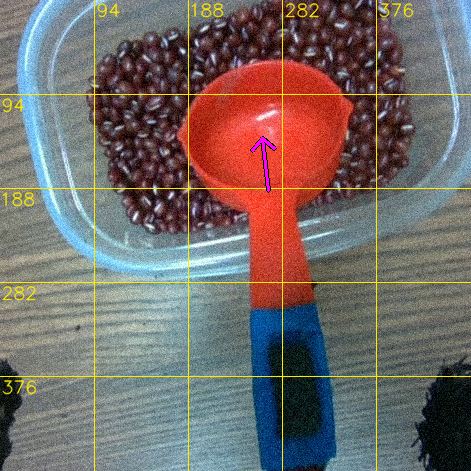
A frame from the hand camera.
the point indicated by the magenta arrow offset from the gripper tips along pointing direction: 0.11 m
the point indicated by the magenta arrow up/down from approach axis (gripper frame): up: 0.03 m
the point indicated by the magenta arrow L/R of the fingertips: right
